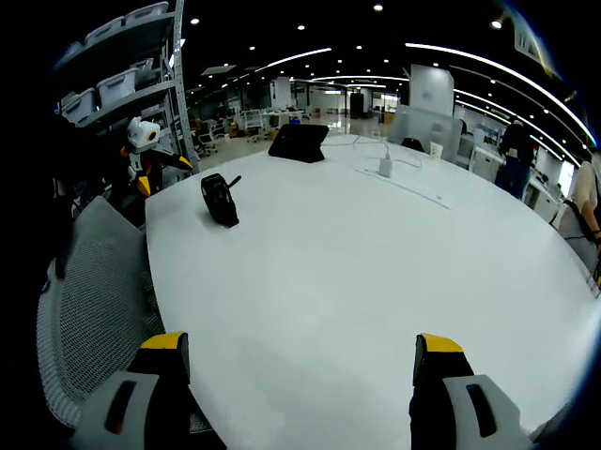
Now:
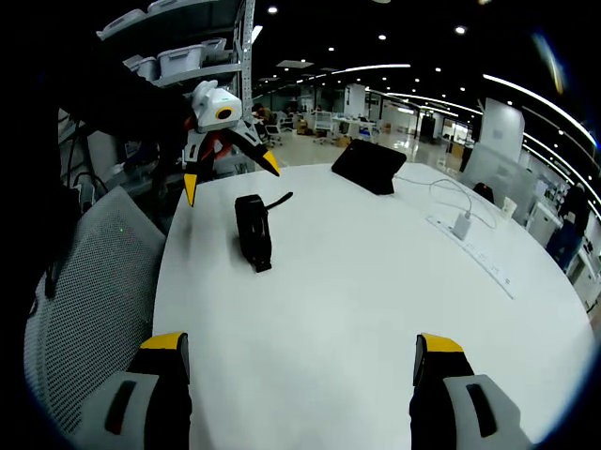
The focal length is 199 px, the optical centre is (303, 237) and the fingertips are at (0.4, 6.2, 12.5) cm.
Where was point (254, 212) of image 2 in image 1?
[219, 183]
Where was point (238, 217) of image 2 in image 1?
[207, 189]
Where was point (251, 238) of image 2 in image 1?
[219, 204]
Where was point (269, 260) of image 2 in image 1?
[236, 216]
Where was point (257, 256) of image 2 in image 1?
[226, 216]
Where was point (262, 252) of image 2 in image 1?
[229, 213]
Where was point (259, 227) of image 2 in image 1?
[224, 193]
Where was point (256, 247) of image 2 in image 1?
[224, 211]
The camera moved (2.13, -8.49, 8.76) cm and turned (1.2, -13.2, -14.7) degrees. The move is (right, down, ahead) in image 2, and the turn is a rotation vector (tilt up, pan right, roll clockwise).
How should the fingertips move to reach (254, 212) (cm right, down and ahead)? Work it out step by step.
Same point in image 1: (219, 183)
Lens distortion: too large to triangulate
Depth by eye ≈ 27.6 cm
Right of the camera ≈ -7.0 cm
Down from the camera ≈ -3.7 cm
Offset = (right, down, depth) - fingertips = (-7.0, -3.7, 27.6) - (0.4, 6.2, 12.5) = (-7.4, -9.9, 15.1) cm
Would the fingertips close on that exact spot? no
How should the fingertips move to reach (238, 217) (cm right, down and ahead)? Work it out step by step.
Same point in image 1: (207, 189)
Lens distortion: too large to triangulate
Depth by eye ≈ 28.3 cm
Right of the camera ≈ -9.5 cm
Down from the camera ≈ -3.1 cm
Offset = (right, down, depth) - fingertips = (-9.5, -3.1, 28.3) - (0.4, 6.2, 12.5) = (-9.9, -9.3, 15.8) cm
Would the fingertips close on that exact spot? no
